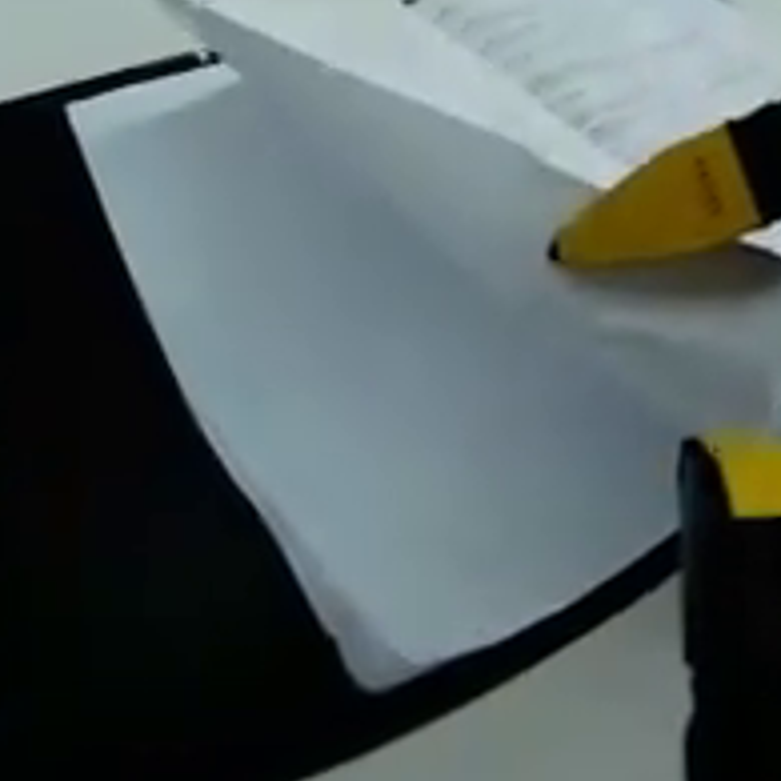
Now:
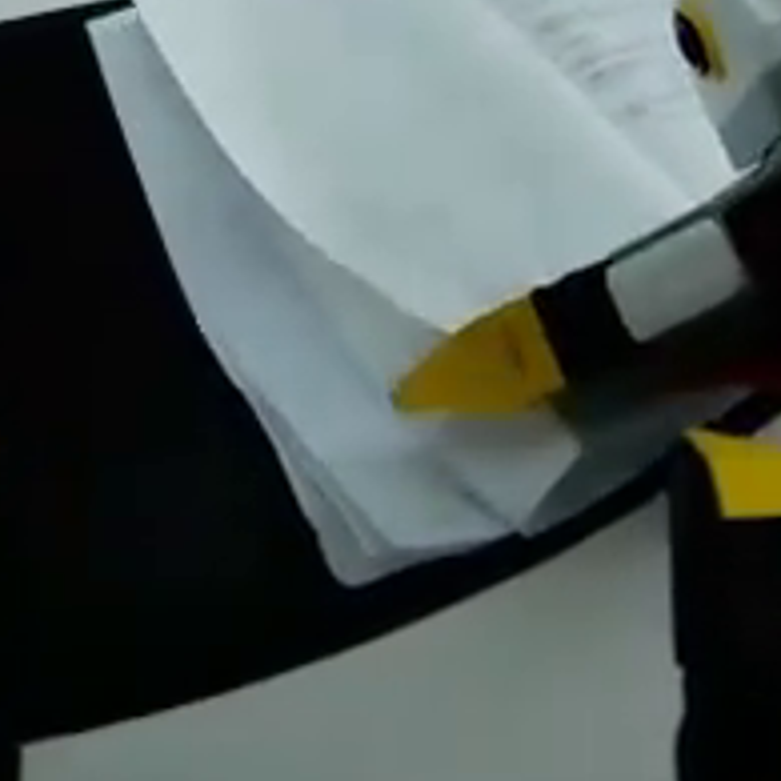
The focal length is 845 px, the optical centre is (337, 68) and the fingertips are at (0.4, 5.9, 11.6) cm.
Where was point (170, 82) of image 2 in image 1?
[154, 172]
